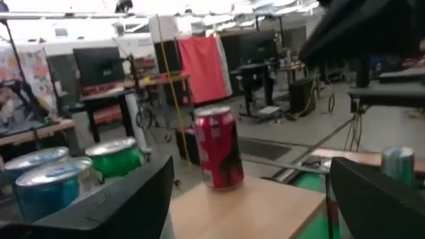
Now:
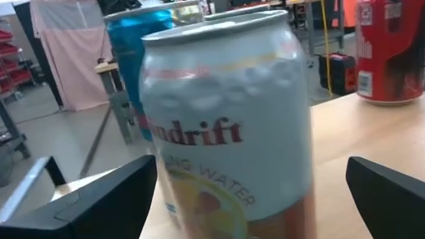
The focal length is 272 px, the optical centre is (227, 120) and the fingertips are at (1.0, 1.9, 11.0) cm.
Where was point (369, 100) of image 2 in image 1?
[212, 189]
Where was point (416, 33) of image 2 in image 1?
[232, 144]
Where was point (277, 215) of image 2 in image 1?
out of view
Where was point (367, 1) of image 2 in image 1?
[201, 126]
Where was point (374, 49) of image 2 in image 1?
[210, 156]
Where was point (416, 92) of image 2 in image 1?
[239, 178]
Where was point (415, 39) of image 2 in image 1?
[232, 148]
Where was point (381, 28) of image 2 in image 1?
[212, 144]
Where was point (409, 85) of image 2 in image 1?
[234, 176]
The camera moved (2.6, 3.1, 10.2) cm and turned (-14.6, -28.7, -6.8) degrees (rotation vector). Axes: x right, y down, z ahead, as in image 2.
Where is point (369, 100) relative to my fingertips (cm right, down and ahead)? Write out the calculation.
Same point in image 1: (212, 189)
Lens distortion: small
Corrected for the turn = (212, 189) rotated by (14.6, 28.7, 6.8) degrees = (351, 126)
Parallax in y = 126 - 100 = 26 px
Pixels from centre = 126 - 120 = 6 px
Depth = (focal length * move down - pixels from centre * move ahead) / parallax = (272 * 3.1 - 6 * 10.2) / 26 = (843.2 - 61.2) / 26 = 782 / 26 = 30.1 cm
Right of the camera = (x - centre x) * depth / focal length = (369 - 227) * 30.1 / 272 = 15.7 cm
Down from the camera = (y - centre y) * depth / focal length = (100 - 120) * 30.1 / 272 = -2.2 cm
From the fingertips = (right, down, depth) - fingertips = (15.7, -2.2, 30.1) - (1.0, 1.9, 11.0) = (14.7, -4.1, 19.1) cm
Is that point where the fingertips would close? no
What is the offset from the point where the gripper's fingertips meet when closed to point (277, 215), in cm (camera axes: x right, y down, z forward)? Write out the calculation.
Same point in image 1: out of view, so can't triangulate
Estimated depth: about 9.6 cm
Right of the camera = (x - centre x) * depth / focal length = (277 - 227) * 9.6 / 272 = 1.8 cm
Down from the camera = (y - centre y) * depth / focal length = (215 - 120) * 9.6 / 272 = 3.4 cm
From the fingertips = (right, down, depth) - fingertips = (1.8, 3.4, 9.6) - (1.0, 1.9, 11.0) = (0.8, 1.5, -1.4) cm
Is that point where the fingertips would close? yes
